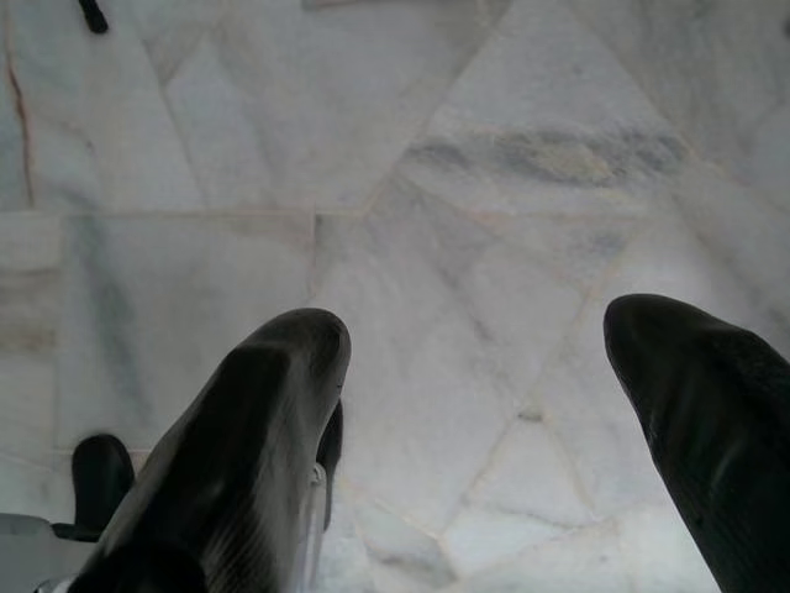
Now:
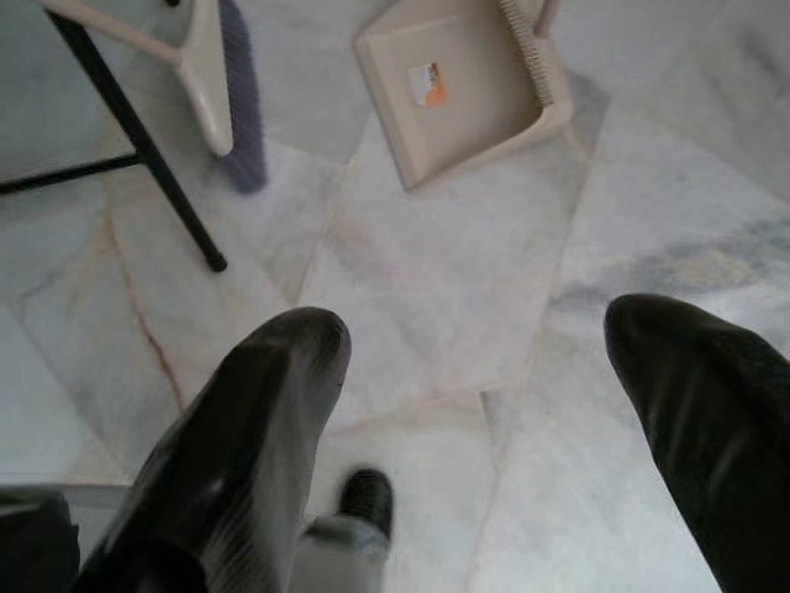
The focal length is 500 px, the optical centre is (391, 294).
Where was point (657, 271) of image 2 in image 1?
[522, 150]
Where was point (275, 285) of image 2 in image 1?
[152, 62]
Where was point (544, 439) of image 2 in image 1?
[364, 274]
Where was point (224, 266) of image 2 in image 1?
[104, 28]
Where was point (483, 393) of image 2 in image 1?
[318, 216]
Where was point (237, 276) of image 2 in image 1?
[116, 42]
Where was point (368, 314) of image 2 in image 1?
[231, 114]
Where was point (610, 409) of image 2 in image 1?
[435, 264]
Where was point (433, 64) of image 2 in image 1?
out of view
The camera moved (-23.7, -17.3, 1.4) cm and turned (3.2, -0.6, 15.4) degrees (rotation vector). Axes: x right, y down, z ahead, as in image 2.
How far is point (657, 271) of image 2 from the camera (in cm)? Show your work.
Same point in image 1: (522, 150)
Lens distortion: small
With the camera's turn undone = (522, 150) rotated by (-3.2, 0.6, -15.4) degrees = (487, 149)
Shift in x = 487 - 657 = -170 px
Pixels from centre = 487 - 391 = 96 px
Depth = (focal length · move right - pixels from centre · move ahead) / shift = (500 · (-23.7) - 96 · 1.4) / (-170) = (-11850 - 134.4) / (-170) = -11984.4 / (-170) = 70.5 cm
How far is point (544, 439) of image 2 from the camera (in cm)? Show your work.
Same point in image 1: (364, 274)
Lens distortion: small
With the camera's turn undone = (364, 274) rotated by (-3.2, 0.6, -15.4) degrees = (369, 309)
Shift in x = 369 - 544 = -175 px
Pixels from centre = 369 - 391 = -22 px
Depth = (focal length · move right - pixels from centre · move ahead) / shift = (500 · (-23.7) - (-22) · 1.4) / (-175) = (-11850 - (-30.8)) / (-175) = -11819.2 / (-175) = 67.5 cm
